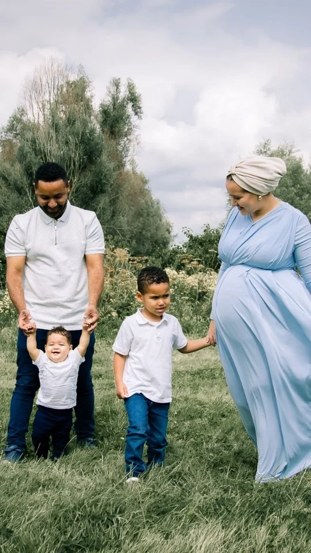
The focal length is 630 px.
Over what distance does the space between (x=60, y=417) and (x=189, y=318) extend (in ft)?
21.3

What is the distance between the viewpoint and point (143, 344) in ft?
13.9

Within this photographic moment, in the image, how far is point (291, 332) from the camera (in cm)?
428

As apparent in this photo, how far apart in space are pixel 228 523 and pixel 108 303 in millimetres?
8065

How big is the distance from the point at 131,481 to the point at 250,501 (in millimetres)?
743

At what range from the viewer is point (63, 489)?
3719 mm

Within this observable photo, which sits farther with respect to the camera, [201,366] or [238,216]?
[201,366]

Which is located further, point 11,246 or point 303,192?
point 303,192

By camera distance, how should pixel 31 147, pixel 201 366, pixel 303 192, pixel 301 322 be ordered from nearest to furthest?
pixel 301 322 < pixel 201 366 < pixel 31 147 < pixel 303 192

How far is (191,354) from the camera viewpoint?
941 cm

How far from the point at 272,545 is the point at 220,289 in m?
1.73

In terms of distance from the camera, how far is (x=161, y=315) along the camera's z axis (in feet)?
14.3

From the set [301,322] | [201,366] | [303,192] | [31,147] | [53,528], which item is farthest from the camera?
[303,192]

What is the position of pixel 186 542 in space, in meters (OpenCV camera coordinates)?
(0.16, 1.33, 3.14)

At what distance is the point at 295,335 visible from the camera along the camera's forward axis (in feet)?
14.1

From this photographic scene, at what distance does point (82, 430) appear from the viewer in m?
5.08

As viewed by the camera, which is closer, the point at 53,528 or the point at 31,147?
the point at 53,528

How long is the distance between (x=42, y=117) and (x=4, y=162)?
10.3 ft

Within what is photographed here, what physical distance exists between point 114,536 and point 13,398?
77.8 inches

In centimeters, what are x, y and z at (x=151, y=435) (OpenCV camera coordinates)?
(-3, 110, 434)

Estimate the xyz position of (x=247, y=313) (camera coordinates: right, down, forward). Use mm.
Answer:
(624, 247, 4238)

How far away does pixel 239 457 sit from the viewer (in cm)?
484

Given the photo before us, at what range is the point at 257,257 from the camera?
13.9 feet
